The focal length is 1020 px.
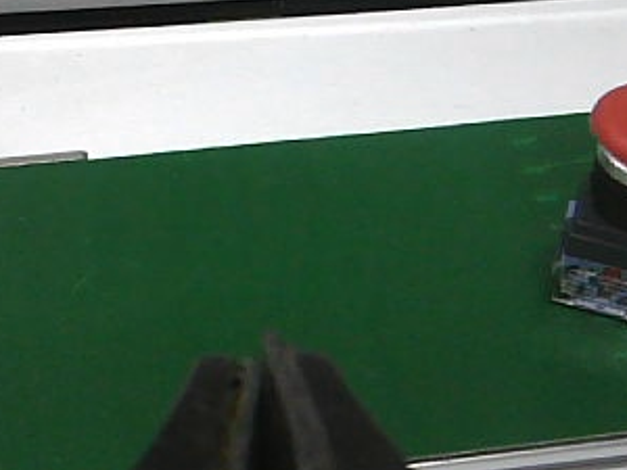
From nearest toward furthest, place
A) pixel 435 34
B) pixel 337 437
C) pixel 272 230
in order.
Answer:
1. pixel 337 437
2. pixel 272 230
3. pixel 435 34

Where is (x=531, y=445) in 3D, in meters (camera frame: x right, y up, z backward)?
(0.066, -0.064, -0.321)

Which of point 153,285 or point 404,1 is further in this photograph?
point 404,1

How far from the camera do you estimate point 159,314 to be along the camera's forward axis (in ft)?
1.149

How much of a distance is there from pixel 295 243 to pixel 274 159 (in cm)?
4.5

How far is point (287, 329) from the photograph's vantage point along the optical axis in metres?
0.348

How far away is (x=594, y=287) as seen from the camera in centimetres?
34.7

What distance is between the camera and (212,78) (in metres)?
0.549

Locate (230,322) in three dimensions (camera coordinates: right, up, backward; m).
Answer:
(-0.028, -0.030, -0.349)

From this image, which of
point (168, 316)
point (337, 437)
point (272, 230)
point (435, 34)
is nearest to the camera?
point (337, 437)

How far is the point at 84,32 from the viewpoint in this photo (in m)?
0.575

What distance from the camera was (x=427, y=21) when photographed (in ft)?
1.933

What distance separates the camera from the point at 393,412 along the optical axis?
32.7 centimetres

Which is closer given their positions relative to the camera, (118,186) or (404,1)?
(118,186)

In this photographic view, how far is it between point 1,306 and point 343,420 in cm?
27.4

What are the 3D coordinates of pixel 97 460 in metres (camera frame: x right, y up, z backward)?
(-0.066, -0.068, -0.311)

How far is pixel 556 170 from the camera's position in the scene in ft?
1.327

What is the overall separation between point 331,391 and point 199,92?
17.65 inches

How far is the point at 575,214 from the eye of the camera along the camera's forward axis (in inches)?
13.23

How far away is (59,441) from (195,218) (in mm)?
103

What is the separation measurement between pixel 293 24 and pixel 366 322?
282mm

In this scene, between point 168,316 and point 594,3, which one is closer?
point 168,316
